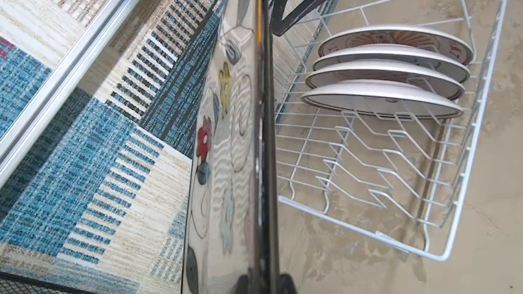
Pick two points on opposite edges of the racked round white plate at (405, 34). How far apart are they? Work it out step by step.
Actual span ≈ 16.5 cm
Edges: (329, 38), (470, 47)
Apparent span = sqrt((470 - 329)^2 + (47 - 38)^2) = 141 px
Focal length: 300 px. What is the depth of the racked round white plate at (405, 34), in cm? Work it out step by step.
Distance from the camera = focal length * actual span / apparent span = 300 * 16.5 / 141 = 35.1 cm
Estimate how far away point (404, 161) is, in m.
0.443
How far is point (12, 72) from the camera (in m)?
0.394
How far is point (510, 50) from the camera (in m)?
0.428
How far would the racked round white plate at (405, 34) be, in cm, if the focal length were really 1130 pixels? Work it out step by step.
Distance from the camera = focal length * actual span / apparent span = 1130 * 16.5 / 141 = 132.2 cm
